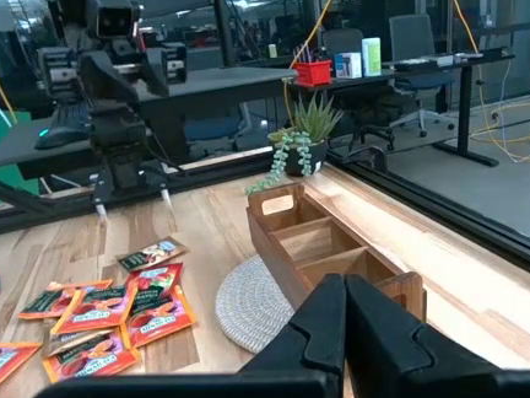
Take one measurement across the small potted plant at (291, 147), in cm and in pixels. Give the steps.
Actual size: about 10.7 cm
Edges: (268, 138), (323, 160)
Apparent size = sqrt((323 - 268)^2 + (160 - 138)^2) = 59 px
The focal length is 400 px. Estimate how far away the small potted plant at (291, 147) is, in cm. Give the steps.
Distance from the camera = focal length * actual size / apparent size = 400 * 10.7 / 59 = 72.5 cm
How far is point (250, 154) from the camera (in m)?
0.827
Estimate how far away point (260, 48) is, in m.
3.453
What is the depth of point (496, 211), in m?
2.384
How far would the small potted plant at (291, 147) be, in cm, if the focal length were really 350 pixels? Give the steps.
Distance from the camera = focal length * actual size / apparent size = 350 * 10.7 / 59 = 63.5 cm
